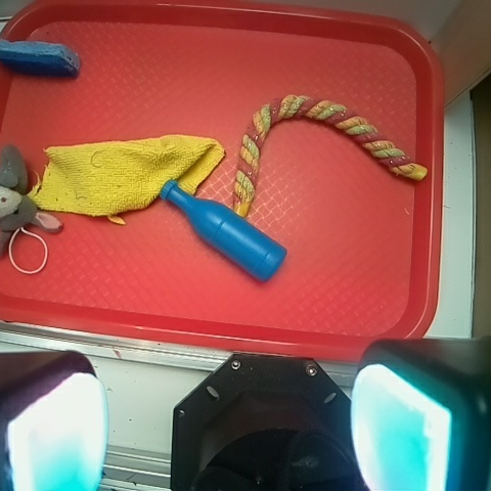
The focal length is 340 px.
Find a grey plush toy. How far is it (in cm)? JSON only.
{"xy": [5, 194], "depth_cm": 26.9}
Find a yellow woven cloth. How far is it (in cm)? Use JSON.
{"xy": [128, 174], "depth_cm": 27.3}
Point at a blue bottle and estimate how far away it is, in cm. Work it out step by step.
Position in the image: (224, 233)
Opposite edges: (164, 187), (278, 269)
Span in the image = √((278 − 164)² + (269 − 187)²) = 140 px
Physical span ≈ 11.4 cm
Distance = focal length × physical span / span in the image = 340 × 11.4 / 140 = 27.7 cm
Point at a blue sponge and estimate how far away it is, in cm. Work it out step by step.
Position in the image: (37, 56)
Opposite edges: (34, 75), (38, 40)
Span in the image = √((38 − 34)² + (75 − 40)²) = 35 px
Physical span ≈ 3.1 cm
Distance = focal length × physical span / span in the image = 340 × 3.1 / 35 = 30.1 cm
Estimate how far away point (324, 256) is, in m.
0.287
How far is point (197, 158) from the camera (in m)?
0.279
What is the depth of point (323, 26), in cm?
29.8
